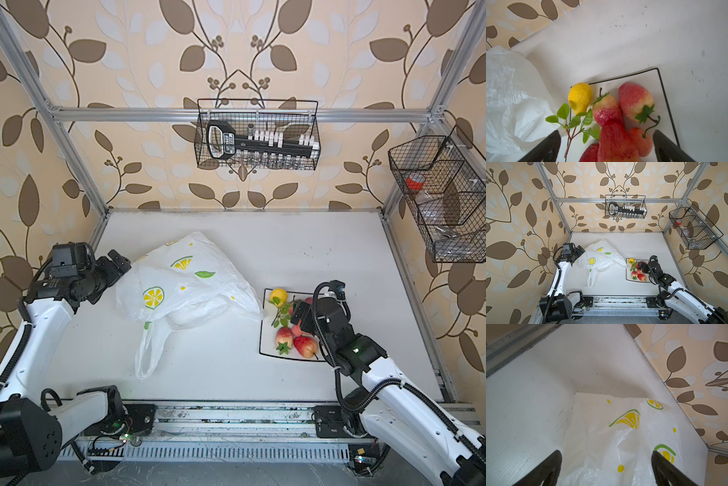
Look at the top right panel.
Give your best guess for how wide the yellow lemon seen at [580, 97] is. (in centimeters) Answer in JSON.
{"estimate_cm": 5.1}
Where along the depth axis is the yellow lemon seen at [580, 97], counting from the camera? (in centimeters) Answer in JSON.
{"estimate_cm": 19.0}
